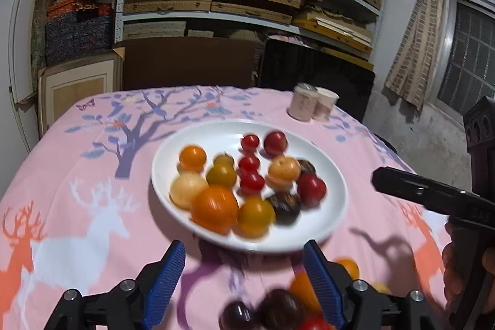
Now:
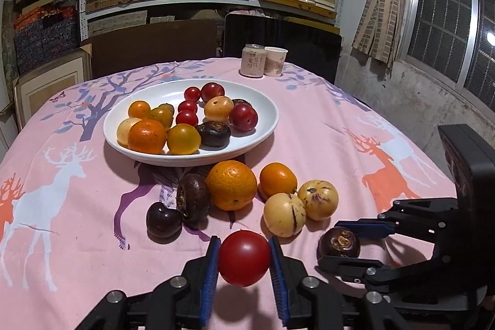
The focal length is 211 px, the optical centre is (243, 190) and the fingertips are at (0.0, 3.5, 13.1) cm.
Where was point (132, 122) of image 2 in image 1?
[195, 185]
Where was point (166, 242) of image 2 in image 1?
out of view
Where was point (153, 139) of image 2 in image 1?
[226, 217]
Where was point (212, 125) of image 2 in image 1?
[285, 198]
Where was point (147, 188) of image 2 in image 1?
[213, 270]
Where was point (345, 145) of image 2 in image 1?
[398, 220]
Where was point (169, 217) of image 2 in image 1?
[253, 321]
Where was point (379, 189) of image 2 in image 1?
[421, 267]
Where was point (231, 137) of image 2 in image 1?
[300, 214]
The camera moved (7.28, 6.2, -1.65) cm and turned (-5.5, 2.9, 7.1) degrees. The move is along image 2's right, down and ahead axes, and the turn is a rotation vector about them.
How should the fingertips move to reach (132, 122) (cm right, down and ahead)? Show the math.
In image 1: (195, 185)
Lens distortion: too large to triangulate
Estimated depth ≈ 22.7 cm
Right of the camera ≈ -13.8 cm
Down from the camera ≈ -8.5 cm
Offset = (right, down, depth) - fingertips = (-13.8, -8.5, 22.7) - (0.0, 3.5, 13.1) = (-13.8, -12.0, 9.6) cm
Between the fingers? no
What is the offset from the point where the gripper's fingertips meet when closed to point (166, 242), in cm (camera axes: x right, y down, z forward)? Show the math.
In image 1: out of view, so can't triangulate
Estimated depth ≈ 17.2 cm
Right of the camera ≈ -6.8 cm
Down from the camera ≈ 4.5 cm
Offset = (right, down, depth) - fingertips = (-6.8, 4.5, 17.2) - (0.0, 3.5, 13.1) = (-6.8, 1.0, 4.1) cm
Between the fingers? no
